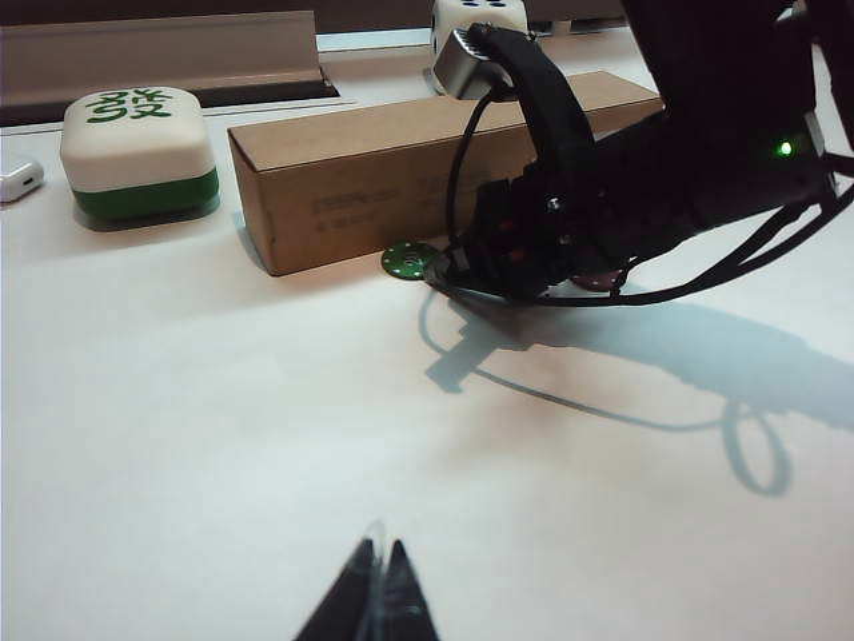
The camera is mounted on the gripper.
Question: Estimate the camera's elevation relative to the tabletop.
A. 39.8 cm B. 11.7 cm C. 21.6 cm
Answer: C

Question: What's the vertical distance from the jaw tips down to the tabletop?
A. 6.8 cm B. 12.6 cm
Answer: B

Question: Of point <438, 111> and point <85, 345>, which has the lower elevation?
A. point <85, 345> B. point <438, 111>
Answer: A

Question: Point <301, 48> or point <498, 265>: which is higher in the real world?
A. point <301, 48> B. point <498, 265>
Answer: B

